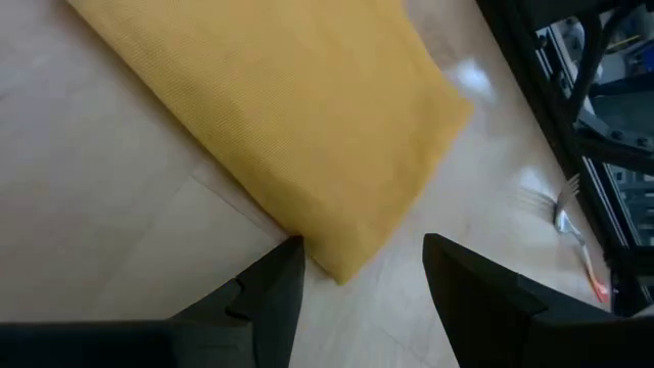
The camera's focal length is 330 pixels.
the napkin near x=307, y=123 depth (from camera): 4.8in.
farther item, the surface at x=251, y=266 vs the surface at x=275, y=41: The surface at x=275, y=41.
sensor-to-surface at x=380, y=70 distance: 6.1in.
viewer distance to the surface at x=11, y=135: 2.8in.
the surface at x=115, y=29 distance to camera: 3.4in.
